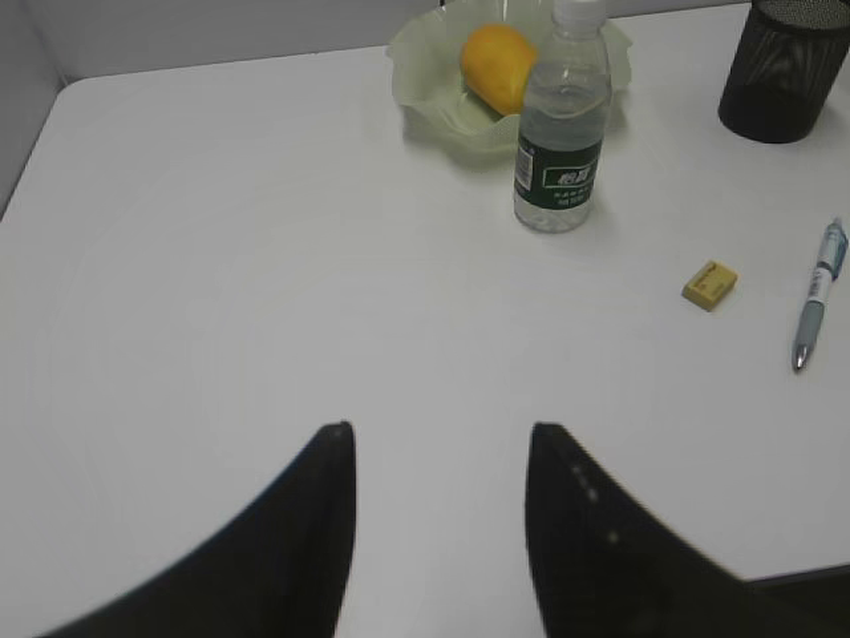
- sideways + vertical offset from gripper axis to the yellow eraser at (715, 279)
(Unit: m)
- The gripper should go 0.19 m right and 0.07 m down.
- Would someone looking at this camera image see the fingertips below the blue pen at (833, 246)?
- Yes.
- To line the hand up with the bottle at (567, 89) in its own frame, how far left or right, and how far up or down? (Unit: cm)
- Aligning the claw with the bottle at (567, 89) in the gripper frame takes 9 cm right and 5 cm up.
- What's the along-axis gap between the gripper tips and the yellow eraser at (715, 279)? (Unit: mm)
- 322 mm.
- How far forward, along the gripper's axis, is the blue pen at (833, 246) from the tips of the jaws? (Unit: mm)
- Approximately 345 mm.
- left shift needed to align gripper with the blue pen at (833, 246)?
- No
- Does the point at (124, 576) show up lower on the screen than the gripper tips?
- Yes.
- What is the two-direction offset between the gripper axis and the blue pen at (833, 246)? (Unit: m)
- The sideways and vertical offset from the gripper's axis to the blue pen at (833, 246) is 0.28 m right and 0.06 m down.
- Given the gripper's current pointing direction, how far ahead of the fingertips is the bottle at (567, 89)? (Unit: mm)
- Roughly 335 mm ahead of the tips.
